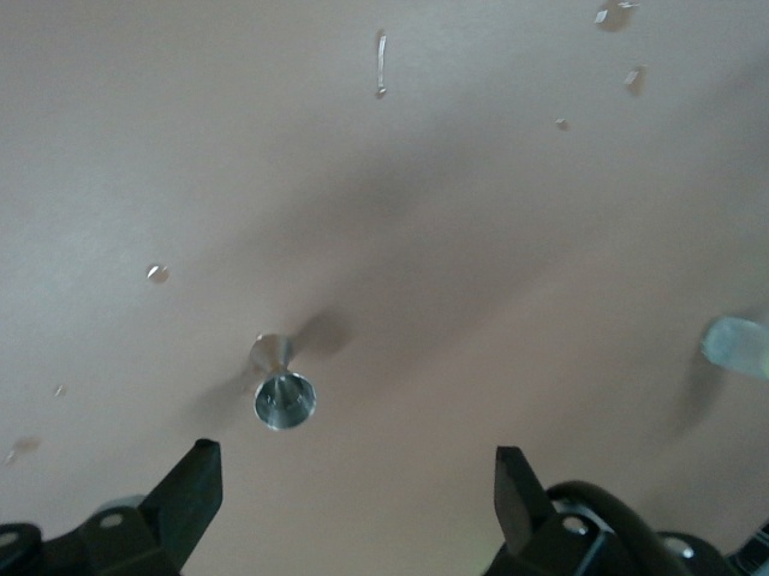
Horizontally, the cup at pixel (282,390) is offset from the gripper to the left.
The distance between the lens and the cup at pixel (282,390) is 36.5 cm.
